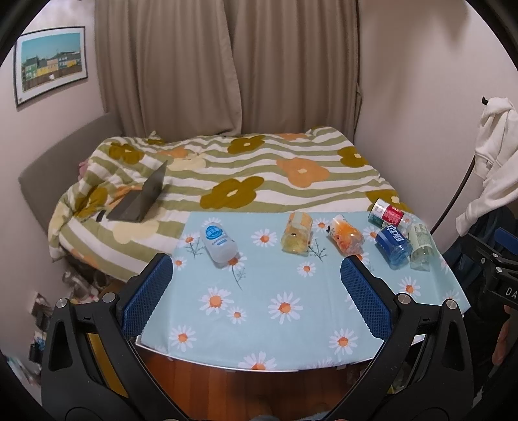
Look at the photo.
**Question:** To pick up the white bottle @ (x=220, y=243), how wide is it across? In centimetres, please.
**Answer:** 5.8 centimetres

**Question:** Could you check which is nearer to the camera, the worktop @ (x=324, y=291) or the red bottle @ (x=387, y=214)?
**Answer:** the worktop

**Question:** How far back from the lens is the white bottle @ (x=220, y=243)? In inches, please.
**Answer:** 15.5 inches

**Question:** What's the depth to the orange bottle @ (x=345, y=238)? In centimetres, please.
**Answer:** 40.1 centimetres

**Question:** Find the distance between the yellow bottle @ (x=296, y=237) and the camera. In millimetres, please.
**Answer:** 405 millimetres

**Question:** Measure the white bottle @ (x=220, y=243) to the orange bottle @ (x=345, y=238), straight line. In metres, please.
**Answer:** 0.268 metres

